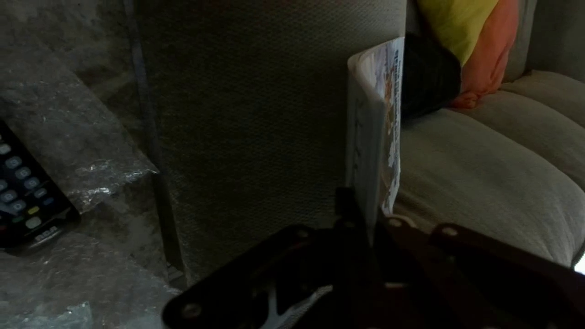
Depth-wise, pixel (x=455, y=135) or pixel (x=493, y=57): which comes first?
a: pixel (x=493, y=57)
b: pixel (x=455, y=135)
b: pixel (x=455, y=135)
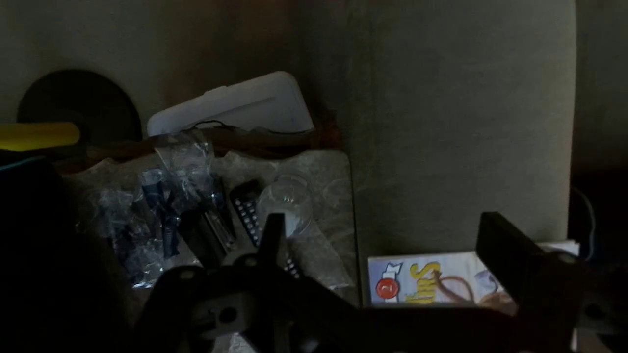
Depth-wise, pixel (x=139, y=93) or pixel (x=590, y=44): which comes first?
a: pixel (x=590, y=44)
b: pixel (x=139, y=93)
a: pixel (x=590, y=44)
